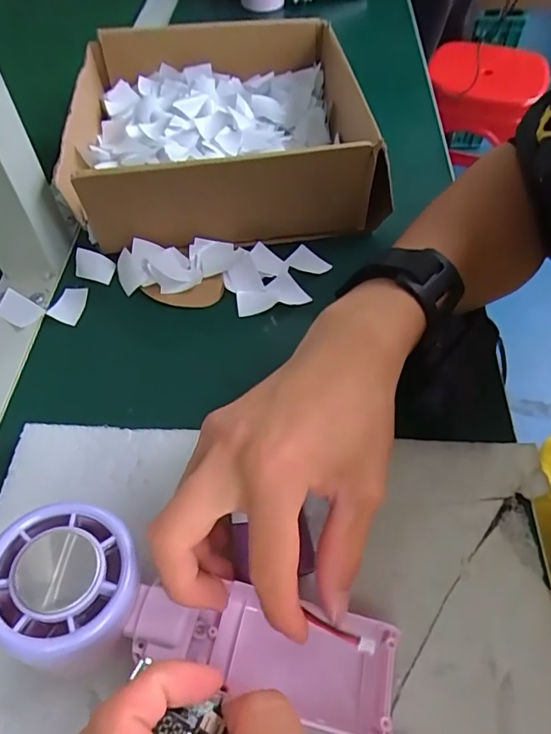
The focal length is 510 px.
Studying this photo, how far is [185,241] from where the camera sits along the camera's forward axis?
37.8 centimetres

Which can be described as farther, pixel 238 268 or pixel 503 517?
pixel 238 268

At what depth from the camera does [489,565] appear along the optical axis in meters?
0.244

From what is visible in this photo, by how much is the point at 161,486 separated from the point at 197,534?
80 millimetres

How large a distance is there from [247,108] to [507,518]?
37.2cm

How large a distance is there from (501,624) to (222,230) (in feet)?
0.973

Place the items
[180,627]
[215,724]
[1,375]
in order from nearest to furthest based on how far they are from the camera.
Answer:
[215,724] < [180,627] < [1,375]

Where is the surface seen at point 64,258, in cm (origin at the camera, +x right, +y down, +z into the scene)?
(-15.1, -7.8, 36.5)

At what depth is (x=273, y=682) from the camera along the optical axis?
208 mm

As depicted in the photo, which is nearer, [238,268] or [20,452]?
[20,452]

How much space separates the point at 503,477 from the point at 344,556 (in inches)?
4.58

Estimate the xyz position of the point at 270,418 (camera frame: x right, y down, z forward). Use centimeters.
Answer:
(-0.2, 2.1, 20.5)

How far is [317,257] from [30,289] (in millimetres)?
205

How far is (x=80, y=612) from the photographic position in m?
0.185

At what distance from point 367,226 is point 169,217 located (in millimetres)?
149

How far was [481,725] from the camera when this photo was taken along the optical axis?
0.672 feet

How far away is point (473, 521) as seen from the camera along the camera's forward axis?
25.8 cm

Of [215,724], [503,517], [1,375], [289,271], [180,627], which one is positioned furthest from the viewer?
[289,271]

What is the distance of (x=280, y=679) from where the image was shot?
0.209 m

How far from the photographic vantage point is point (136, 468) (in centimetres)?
27.1

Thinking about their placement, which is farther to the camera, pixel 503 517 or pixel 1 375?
pixel 1 375

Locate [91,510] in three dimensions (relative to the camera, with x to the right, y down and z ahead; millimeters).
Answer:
(-74, 58, 205)

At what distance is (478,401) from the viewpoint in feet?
0.917
